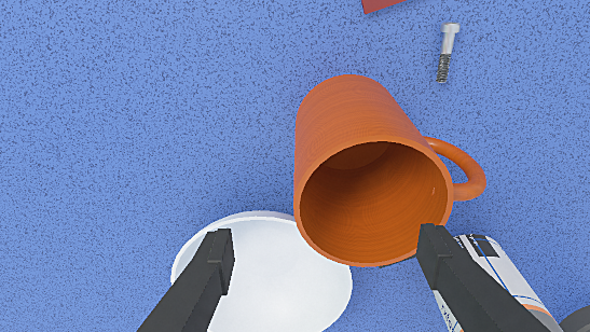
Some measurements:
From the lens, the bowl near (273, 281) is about 13.7 inches away.
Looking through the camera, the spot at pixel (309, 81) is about 10.1 inches away.
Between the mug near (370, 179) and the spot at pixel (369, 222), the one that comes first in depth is the spot at pixel (369, 222).
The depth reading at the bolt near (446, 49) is 9.2 inches.
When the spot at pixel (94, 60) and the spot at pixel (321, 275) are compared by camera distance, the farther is the spot at pixel (321, 275).
